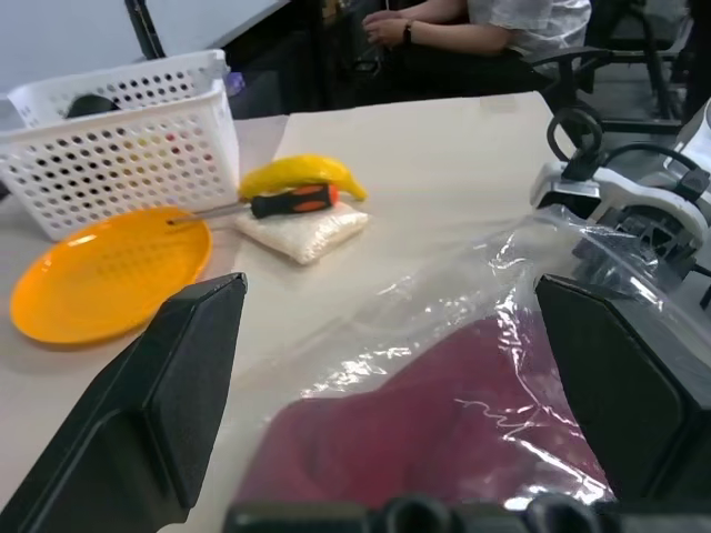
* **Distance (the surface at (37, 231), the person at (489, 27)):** 1048 millimeters
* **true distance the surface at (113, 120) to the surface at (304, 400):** 326 millimeters
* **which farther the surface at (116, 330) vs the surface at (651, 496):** The surface at (116, 330)
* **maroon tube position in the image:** Not in this picture
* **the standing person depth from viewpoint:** No standing person in view
